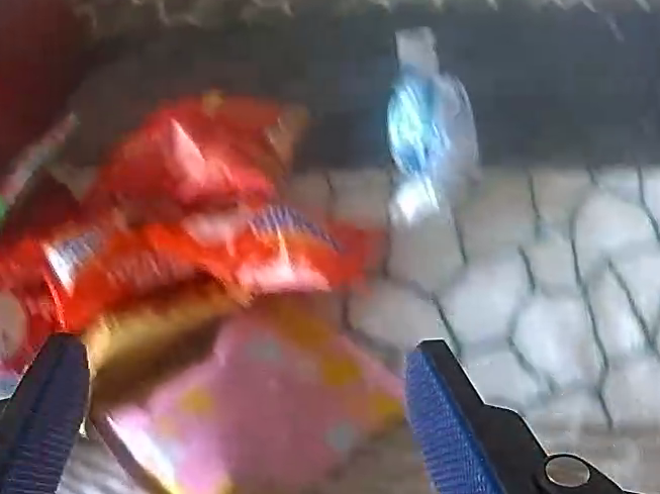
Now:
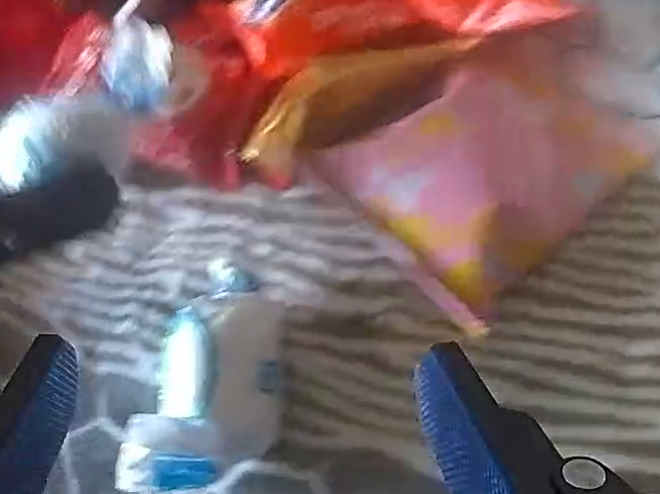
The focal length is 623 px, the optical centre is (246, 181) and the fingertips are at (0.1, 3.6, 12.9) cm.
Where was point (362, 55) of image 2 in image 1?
[150, 310]
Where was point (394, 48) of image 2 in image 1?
[177, 305]
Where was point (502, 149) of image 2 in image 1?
[257, 416]
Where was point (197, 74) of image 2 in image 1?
[15, 319]
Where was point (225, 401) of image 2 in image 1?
out of view
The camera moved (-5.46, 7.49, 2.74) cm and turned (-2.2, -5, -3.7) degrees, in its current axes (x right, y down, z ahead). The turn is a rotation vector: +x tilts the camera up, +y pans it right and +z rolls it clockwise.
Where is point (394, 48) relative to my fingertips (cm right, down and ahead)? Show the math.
In image 1: (177, 305)
Lens distortion: small
With the camera's turn undone = (177, 305) rotated by (2.2, 5, 3.7) degrees = (225, 277)
Disparity in y = 277 − 48 = 229 px
Pixels from centre = 277 − 181 = 96 px
Depth = (focal length × move down − pixels from centre × move ahead) / disparity = (623 × 7.49 − 96 × 2.74) / 229 = (4666.27 − 263.04) / 229 = 4403.23 / 229 = 19.2 cm
Right of the camera ≈ 4.8 cm
Down from the camera ≈ -4.3 cm
From the fingertips = (right, down, depth) − fingertips = (4.8, -4.3, 19.2) − (0.1, 3.6, 12.9) = (4.7, -7.9, 6.3) cm
If I closed now, would that point be between the fingertips? no
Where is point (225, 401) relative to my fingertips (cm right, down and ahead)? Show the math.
In image 1: out of view, so can't triangulate
Depth by eye ≈ 14.5 cm
Right of the camera ≈ -0.5 cm
Down from the camera ≈ 5.4 cm
From the fingertips = (right, down, depth) − fingertips = (-0.5, 5.4, 14.5) − (0.1, 3.6, 12.9) = (-0.6, 1.8, 1.6) cm
If I closed now, would that point be between the fingertips? no
